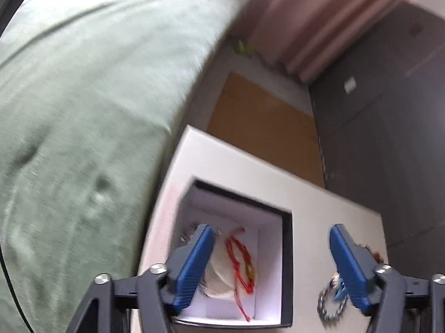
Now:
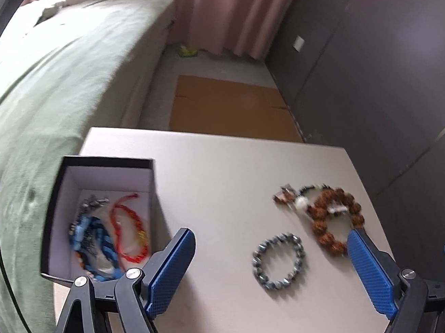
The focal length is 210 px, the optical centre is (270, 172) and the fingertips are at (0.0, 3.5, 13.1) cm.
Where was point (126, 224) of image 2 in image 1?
[240, 258]
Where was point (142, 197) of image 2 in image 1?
[248, 232]
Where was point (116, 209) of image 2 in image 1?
[232, 243]
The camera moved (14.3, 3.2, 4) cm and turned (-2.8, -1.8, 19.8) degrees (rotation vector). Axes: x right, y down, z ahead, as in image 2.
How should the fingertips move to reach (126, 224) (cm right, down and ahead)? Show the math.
Match in image 1: (240, 258)
Lens distortion: too large to triangulate
Depth ~ 16.2 cm
Right of the camera ~ -13.8 cm
Down from the camera ~ 5.0 cm
From the fingertips = (right, down, depth) - fingertips = (-13.8, 5.0, 16.2) - (0.0, 3.5, 13.1) = (-13.8, 1.5, 3.1) cm
Between the fingers? no
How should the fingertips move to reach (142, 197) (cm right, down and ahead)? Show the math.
Match in image 1: (248, 232)
Lens distortion: too large to triangulate
Depth ~ 19.1 cm
Right of the camera ~ -13.5 cm
Down from the camera ~ 2.7 cm
From the fingertips = (right, down, depth) - fingertips = (-13.5, 2.7, 19.1) - (0.0, 3.5, 13.1) = (-13.5, -0.8, 6.0) cm
Between the fingers? no
